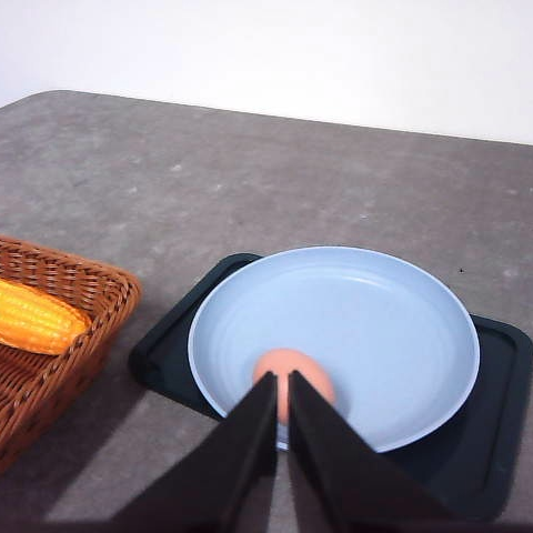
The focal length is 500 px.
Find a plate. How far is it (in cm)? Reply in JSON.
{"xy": [393, 338], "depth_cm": 37.5}
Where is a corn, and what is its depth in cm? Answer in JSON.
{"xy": [12, 313], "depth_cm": 36.0}
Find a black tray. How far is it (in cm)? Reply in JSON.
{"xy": [462, 461], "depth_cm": 30.2}
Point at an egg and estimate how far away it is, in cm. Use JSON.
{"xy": [279, 361], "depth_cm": 31.4}
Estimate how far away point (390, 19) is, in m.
0.64
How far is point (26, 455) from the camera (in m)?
0.32
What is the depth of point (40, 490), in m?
0.30
